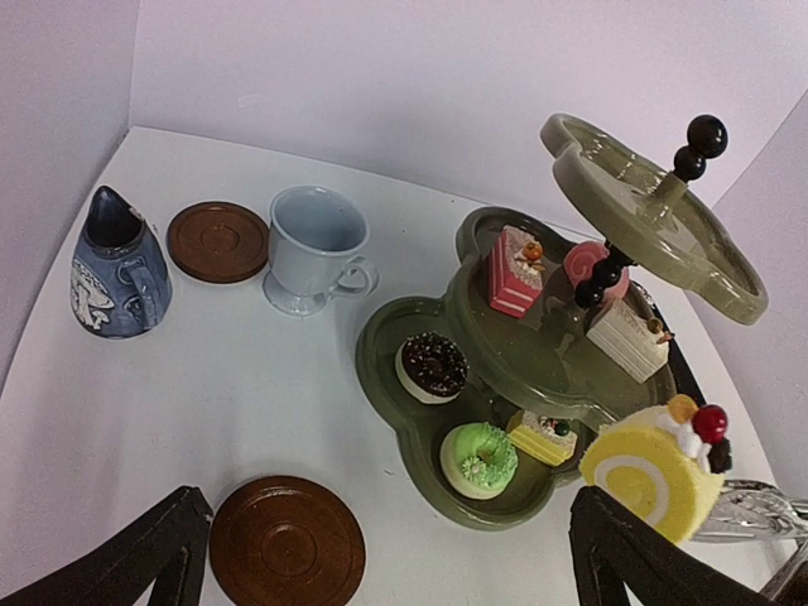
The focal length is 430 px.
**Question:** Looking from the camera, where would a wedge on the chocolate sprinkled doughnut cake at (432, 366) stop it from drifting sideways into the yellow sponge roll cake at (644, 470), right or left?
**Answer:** right

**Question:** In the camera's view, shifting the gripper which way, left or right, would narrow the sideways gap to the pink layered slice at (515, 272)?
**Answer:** right

